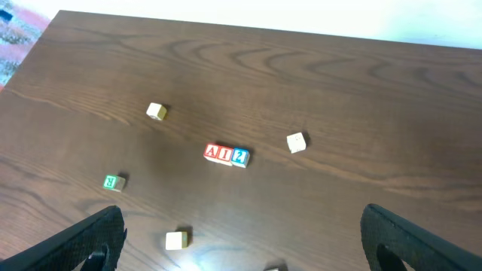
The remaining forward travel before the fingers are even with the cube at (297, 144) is 36 centimetres.
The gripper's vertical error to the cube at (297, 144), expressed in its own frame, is 15 centimetres down.
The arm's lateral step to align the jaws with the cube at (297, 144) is 11 centimetres right.
